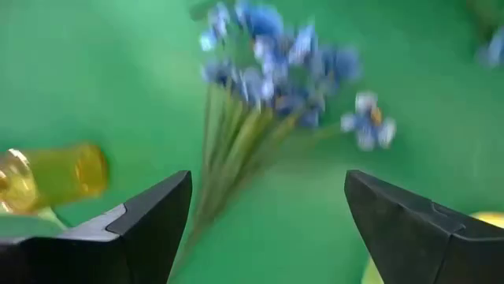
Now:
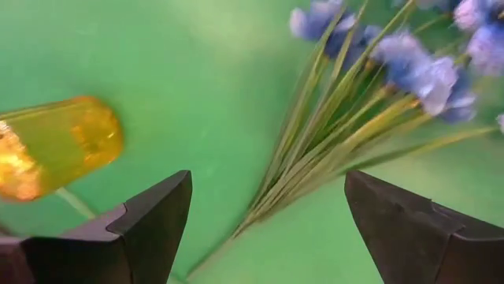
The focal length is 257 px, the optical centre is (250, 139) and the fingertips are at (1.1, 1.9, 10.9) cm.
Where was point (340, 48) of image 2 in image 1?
[226, 80]
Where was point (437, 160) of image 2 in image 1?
[311, 169]
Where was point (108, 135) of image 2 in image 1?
[96, 170]
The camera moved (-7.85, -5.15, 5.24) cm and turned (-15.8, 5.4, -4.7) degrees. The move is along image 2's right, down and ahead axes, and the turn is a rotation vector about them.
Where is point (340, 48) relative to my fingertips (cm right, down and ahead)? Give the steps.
Match in image 1: (226, 80)
Lens distortion: small
Without the rotation = (226, 80) rotated by (15.8, -5.4, 4.7) degrees = (206, -6)
Shift in x = 206 − 340 = -134 px
Pixels from centre = 206 − 250 = -44 px
Depth = (focal length × move right − pixels from centre × move ahead) / shift = (257 × (-7.85) − (-44) × 5.24) / (-134) = (-2017.45 − (-230.56)) / (-134) = -1786.89 / (-134) = 13.3 cm
Right of the camera = (x − centre x) × depth / focal length = (340 − 250) × 13.3 / 257 = 4.7 cm
Down from the camera = (y − centre y) × depth / focal length = (48 − 139) × 13.3 / 257 = -4.7 cm
From the fingertips = (right, down, depth) − fingertips = (4.7, -4.7, 13.3) − (1.1, 1.9, 10.9) = (3.6, -6.6, 2.4) cm
Is that point where the fingertips would close? no
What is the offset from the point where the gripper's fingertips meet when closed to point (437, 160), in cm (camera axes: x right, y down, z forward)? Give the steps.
Match in image 1: (311, 169)
Lens distortion: small
Without the rotation = (311, 169) rotated by (15.8, -5.4, 4.7) degrees = (286, 102)
Shift in x = 286 − 437 = -151 px
Pixels from centre = 286 − 250 = 36 px
Depth = (focal length × move right − pixels from centre × move ahead) / shift = (257 × (-7.85) − 36 × 5.24) / (-151) = (-2017.45 − 188.64) / (-151) = -2206.09 / (-151) = 14.6 cm
Right of the camera ≈ 10.8 cm
Down from the camera ≈ 1.2 cm
From the fingertips = (right, down, depth) − fingertips = (10.8, 1.2, 14.6) − (1.1, 1.9, 10.9) = (9.7, -0.7, 3.7) cm
Is that point where the fingertips would close? no
